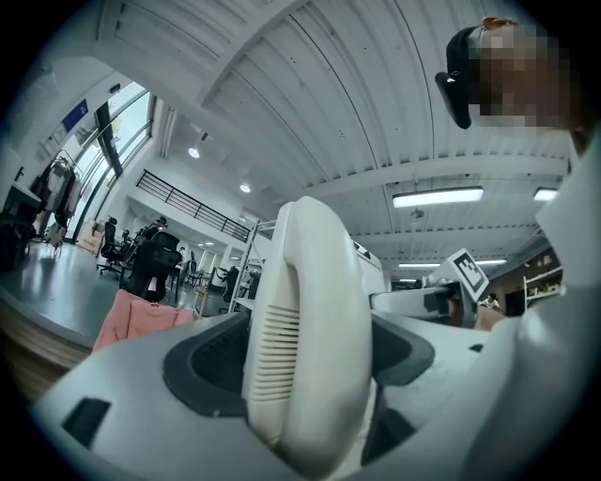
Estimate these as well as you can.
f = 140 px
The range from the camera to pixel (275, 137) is 1.499 metres.
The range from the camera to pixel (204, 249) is 5.789 metres.
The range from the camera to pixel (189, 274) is 4.114 metres.
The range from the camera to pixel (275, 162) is 1.795 metres.
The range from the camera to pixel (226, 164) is 5.162 metres.
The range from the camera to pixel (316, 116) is 1.174 metres.
